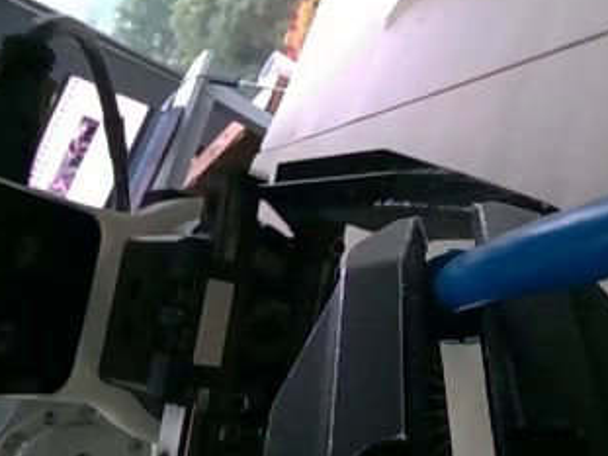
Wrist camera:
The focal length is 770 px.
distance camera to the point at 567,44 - 13 in
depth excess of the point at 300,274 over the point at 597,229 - 5 in
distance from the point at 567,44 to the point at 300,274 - 8 in
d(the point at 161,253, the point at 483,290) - 5 in
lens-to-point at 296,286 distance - 8 in
